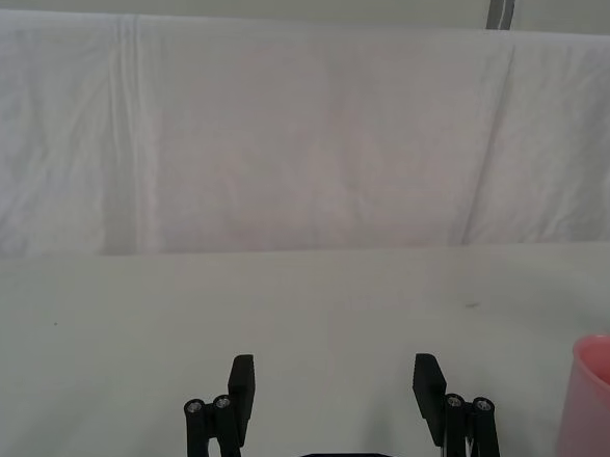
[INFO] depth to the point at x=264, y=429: 30.9 centimeters.
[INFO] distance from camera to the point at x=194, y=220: 59.2 centimeters.
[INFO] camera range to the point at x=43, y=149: 53.0 centimeters.
